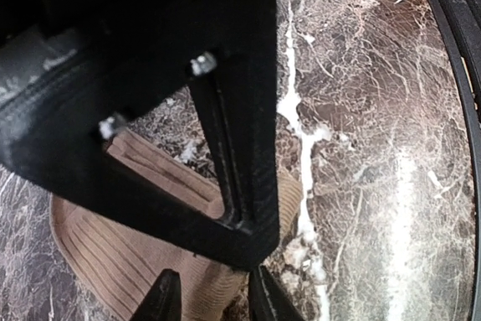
lateral move to align with the tan sock seen at (127, 256)	4.7 centimeters to the left
tool tip to the tan sock seen at (127, 256) along axis	4.2 centimeters
